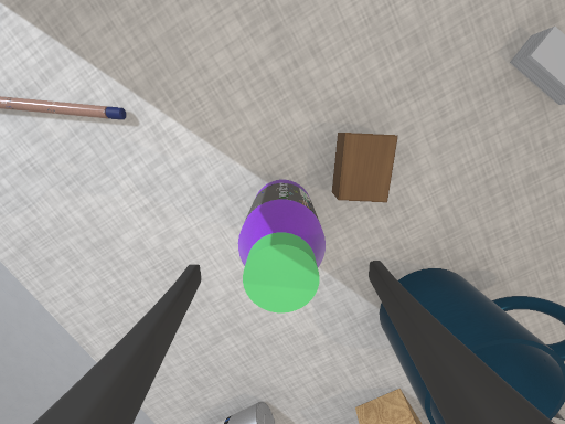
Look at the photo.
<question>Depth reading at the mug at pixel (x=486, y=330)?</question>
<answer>Roughly 151 millimeters.</answer>
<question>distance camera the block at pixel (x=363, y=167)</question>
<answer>The block at pixel (x=363, y=167) sits about 170 millimeters away.</answer>
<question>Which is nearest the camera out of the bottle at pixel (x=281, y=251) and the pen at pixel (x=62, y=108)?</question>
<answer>It looks like the bottle is nearer.</answer>
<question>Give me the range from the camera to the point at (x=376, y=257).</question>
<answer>218 millimeters or so.</answer>
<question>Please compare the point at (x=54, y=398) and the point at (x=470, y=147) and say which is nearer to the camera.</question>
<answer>The point at (x=470, y=147) is closer to the camera.</answer>
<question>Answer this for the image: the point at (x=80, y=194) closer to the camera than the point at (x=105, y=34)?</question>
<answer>nope</answer>
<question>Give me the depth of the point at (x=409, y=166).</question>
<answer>The point at (x=409, y=166) sits about 197 millimeters away.</answer>
